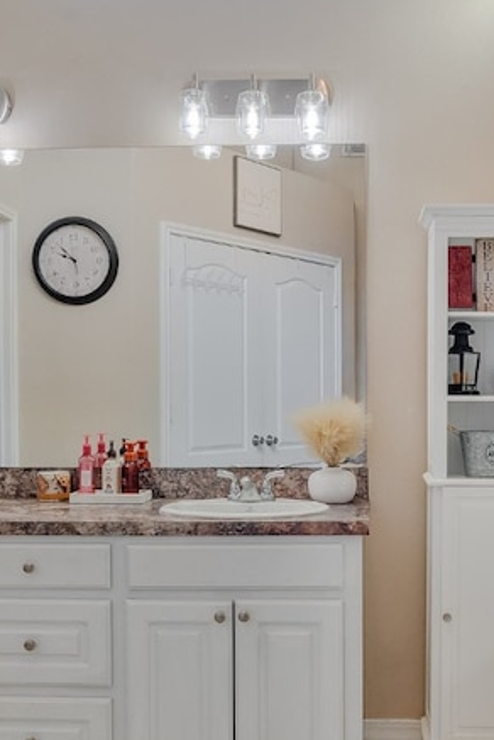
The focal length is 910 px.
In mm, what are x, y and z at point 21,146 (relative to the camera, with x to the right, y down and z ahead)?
(-776, -770, 3263)

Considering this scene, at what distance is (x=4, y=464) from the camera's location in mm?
3190

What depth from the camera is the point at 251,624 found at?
2.54m

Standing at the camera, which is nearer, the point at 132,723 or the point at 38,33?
the point at 132,723

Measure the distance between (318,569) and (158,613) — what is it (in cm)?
47

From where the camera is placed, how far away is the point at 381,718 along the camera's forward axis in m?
3.09

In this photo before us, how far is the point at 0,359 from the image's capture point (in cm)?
319

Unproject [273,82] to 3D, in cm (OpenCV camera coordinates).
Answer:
(9, -97, 313)

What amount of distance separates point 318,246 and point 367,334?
34 cm

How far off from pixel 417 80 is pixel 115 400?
58.9 inches

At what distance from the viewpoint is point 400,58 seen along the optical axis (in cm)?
313

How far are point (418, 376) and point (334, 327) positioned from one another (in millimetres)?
336

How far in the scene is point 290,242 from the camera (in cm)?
313

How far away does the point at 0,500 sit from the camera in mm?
3155

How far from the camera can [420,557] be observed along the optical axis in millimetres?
3082

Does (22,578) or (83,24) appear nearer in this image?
(22,578)

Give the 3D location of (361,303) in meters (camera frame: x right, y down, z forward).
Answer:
(0.39, -0.22, 3.11)

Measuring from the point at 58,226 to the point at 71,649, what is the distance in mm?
1413

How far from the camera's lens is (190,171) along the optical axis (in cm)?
316

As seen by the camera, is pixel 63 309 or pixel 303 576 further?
pixel 63 309

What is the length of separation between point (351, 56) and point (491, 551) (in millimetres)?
1723
